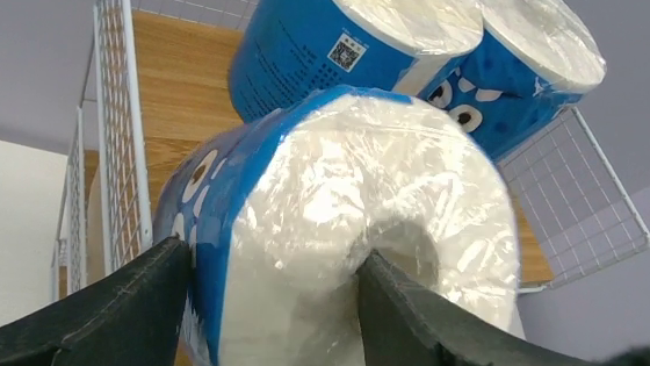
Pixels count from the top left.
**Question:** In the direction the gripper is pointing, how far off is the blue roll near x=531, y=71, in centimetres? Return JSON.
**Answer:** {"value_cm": 14.7}

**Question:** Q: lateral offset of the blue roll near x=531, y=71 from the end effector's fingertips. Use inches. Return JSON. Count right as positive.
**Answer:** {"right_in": 5.4}

